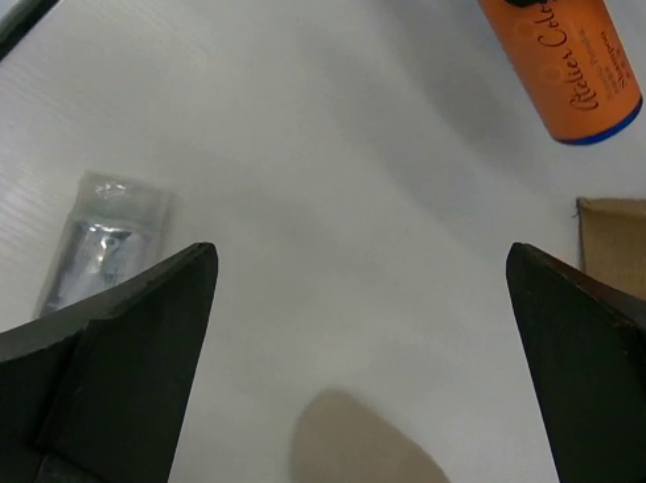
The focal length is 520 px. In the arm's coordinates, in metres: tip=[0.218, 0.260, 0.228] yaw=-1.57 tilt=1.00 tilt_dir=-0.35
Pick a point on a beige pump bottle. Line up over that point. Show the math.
Beige pump bottle: pixel (366, 454)
Where the gripper would land: (206, 232)
Error right in the image ~ 0.117 m
Error up in the image ~ -0.172 m
Image right, in the arm's axes = (cos(yaw), sin(yaw)) = (cos(-1.57), sin(-1.57)) = (0.001, -1.000)
Image up, in the arm's axes = (-sin(yaw), cos(yaw)) = (1.000, 0.001)
Move = error right * image right + error up * image up = 0.117 * (0.001, -1.000) + (-0.172) * (1.000, 0.001) = (-0.172, -0.117) m
New position = tip + move = (0.218, 0.260) + (-0.172, -0.117) = (0.046, 0.143) m
Distance to move = sqrt((-0.172)**2 + (-0.117)**2) = 0.208 m
Lined up before the move (within 0.02 m)? 0.208 >= 0.02, so no
